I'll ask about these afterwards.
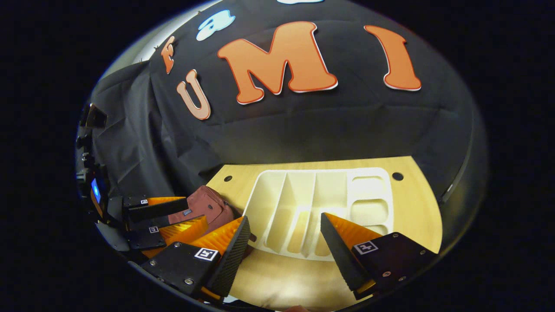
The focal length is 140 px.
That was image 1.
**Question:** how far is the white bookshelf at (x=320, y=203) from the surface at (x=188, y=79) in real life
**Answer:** Approx. 824 mm.

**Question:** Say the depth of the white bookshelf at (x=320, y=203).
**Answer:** Approx. 405 mm.

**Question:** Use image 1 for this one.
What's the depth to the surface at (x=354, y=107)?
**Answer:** Approx. 384 mm.

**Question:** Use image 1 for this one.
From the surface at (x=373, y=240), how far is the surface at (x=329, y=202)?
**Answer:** Approx. 356 mm.

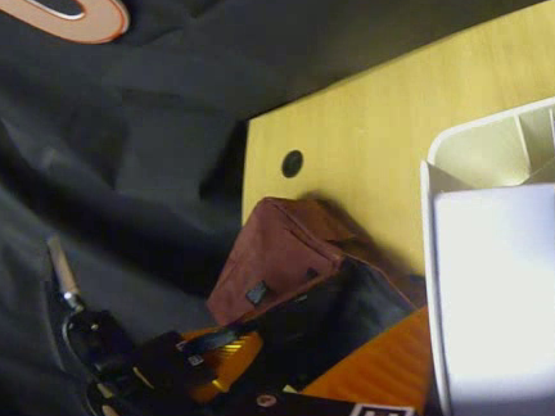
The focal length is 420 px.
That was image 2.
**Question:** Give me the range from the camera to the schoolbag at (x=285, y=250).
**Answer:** Approx. 572 mm.

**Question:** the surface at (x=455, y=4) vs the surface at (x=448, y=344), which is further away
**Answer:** The surface at (x=455, y=4).

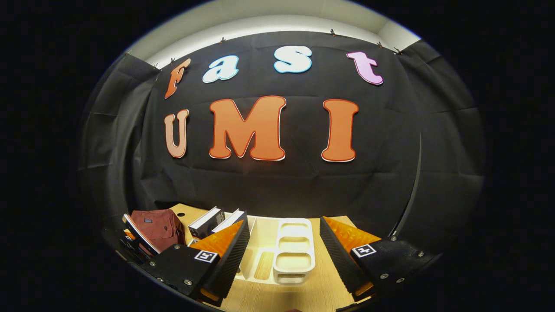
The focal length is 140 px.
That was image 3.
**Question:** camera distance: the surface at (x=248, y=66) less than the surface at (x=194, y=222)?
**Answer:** No.

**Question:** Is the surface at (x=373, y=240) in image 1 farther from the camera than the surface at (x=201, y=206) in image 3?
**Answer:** No.

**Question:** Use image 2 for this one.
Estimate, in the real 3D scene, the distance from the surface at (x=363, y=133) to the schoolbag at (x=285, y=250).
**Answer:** Approx. 239 mm.

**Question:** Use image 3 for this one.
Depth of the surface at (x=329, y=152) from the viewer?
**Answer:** Approx. 568 mm.

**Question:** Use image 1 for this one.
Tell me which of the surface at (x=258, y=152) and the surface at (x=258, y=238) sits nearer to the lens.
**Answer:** The surface at (x=258, y=238).

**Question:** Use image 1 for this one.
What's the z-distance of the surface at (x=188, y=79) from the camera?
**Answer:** Approx. 452 mm.

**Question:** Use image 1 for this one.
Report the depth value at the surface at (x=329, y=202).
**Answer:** Approx. 395 mm.

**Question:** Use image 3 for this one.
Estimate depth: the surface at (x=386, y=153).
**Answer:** Approx. 552 mm.

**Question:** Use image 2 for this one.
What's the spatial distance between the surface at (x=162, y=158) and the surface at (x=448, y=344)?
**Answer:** Approx. 815 mm.

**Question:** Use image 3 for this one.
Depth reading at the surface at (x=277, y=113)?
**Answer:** Approx. 546 mm.

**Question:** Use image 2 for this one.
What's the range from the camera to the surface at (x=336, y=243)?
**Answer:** Approx. 524 mm.

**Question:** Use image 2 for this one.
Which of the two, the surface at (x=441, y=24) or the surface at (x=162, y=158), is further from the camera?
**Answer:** The surface at (x=162, y=158).

